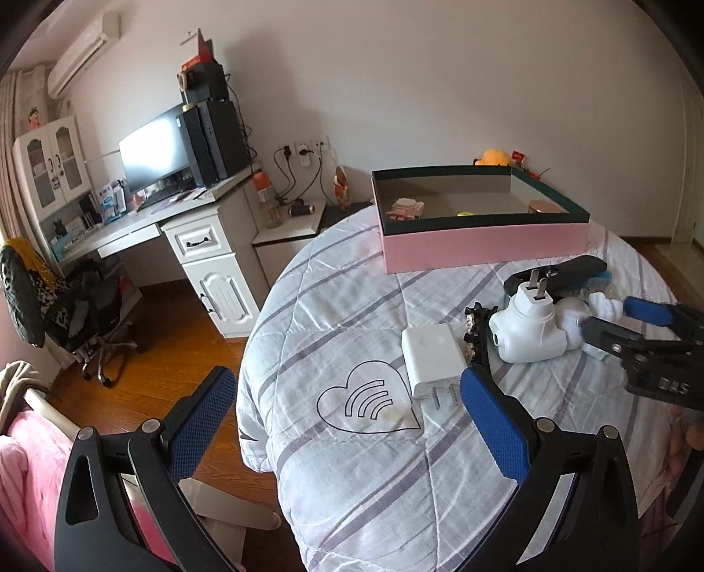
Query: How far from the quilt at pixel column 352, row 462 is pixel column 423, row 374 in inches?
Result: 3 inches
Query: Pixel column 333, row 111 to the spot at pixel column 434, row 361, how far in inches?
Result: Close to 51 inches.
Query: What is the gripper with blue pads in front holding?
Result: Nothing; its jaws are open.
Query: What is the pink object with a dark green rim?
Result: It is an open, shallow box.
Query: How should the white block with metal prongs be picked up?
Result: Grip it by the sides of its white plastic body, keeping clear of the metal prongs.
Query: Please identify which of the spot at pixel column 434, row 361 and pixel column 317, row 144 is nearest the camera.
Result: the spot at pixel column 434, row 361
Query: How far into the scene is the quilt at pixel column 352, row 462, counting from the camera in inches?
Result: Roughly 6 inches.
